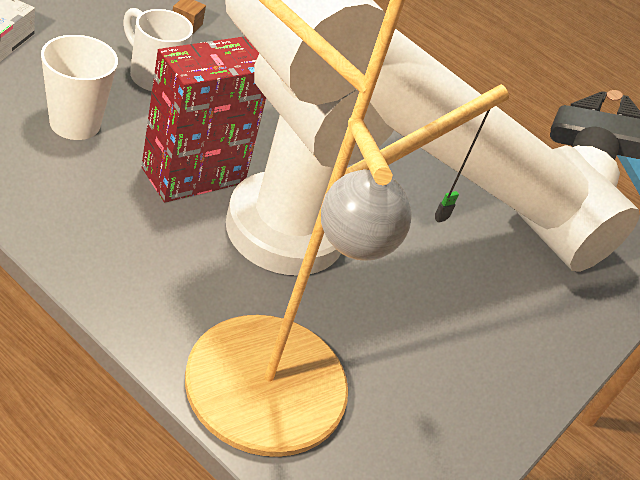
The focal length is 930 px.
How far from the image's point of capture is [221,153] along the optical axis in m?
1.01

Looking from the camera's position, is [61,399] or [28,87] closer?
[28,87]

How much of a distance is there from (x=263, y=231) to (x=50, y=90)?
11.04 inches

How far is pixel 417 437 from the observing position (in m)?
0.88

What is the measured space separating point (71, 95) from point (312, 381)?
0.41m

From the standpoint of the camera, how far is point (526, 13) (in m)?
3.03

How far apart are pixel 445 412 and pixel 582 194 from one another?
307mm

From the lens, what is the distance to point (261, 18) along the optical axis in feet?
2.55

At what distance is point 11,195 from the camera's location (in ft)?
3.20

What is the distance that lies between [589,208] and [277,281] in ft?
1.18

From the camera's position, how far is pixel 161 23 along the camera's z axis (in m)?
1.15

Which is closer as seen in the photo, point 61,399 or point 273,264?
point 273,264

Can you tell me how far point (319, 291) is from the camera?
984 mm

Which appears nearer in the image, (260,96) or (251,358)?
(251,358)

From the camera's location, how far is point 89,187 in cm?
100.9

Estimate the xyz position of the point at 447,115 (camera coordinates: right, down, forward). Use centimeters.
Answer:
(9.8, -9.5, 71.4)

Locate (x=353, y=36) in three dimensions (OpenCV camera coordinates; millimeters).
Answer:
(28, -169, 772)
